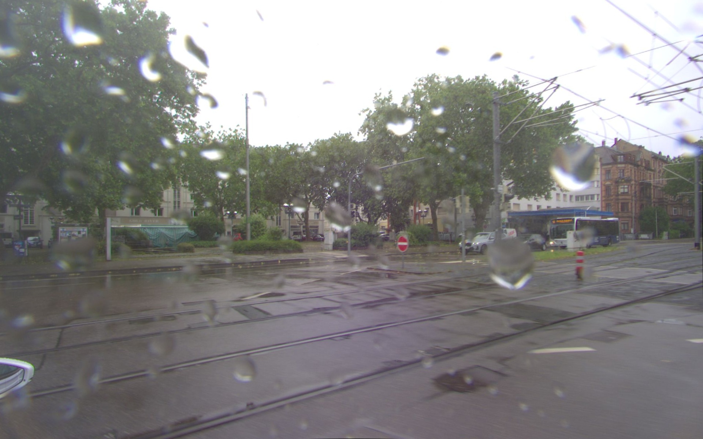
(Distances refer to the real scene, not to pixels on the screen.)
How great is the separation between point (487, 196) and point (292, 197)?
129ft

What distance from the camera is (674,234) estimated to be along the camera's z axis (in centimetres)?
7379

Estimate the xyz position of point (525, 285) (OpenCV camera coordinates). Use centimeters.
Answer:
(468, 155, 969)

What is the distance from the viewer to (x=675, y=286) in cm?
963

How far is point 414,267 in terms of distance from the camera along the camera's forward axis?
47.6ft

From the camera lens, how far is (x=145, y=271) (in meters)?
17.6

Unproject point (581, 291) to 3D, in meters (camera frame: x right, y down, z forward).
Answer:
(5.61, 1.53, 8.80)

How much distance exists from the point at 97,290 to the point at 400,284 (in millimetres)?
8415

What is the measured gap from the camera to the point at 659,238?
70.2 meters

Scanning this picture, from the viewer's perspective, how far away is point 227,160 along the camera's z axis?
172 ft

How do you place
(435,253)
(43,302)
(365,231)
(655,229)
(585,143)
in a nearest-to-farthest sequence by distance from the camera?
1. (43,302)
2. (435,253)
3. (365,231)
4. (585,143)
5. (655,229)

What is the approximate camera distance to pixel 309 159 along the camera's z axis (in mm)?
59106

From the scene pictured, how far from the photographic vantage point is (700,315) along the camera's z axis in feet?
20.3

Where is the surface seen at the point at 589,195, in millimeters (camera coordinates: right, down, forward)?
(52364, -6609, 79162)

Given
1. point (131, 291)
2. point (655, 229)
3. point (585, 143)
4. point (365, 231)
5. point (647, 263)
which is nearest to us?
point (131, 291)

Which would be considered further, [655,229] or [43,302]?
[655,229]

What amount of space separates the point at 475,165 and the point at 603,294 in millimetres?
30851

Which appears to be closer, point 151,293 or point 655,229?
point 151,293

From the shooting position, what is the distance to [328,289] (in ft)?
31.1

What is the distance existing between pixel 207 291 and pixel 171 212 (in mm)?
69169

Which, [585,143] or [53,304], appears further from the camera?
[585,143]

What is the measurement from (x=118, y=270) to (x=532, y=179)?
3983cm

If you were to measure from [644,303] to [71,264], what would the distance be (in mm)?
23057
